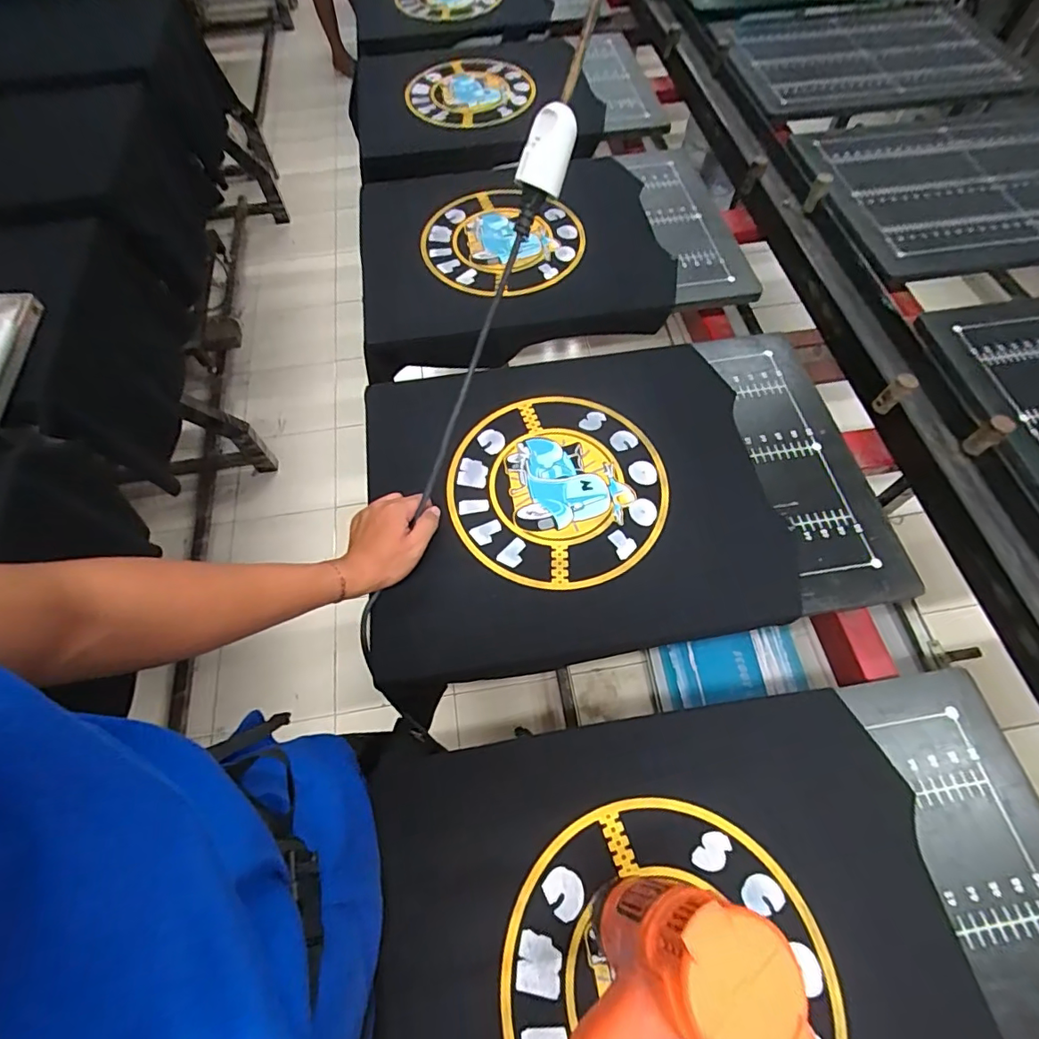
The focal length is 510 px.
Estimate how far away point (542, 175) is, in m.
0.428
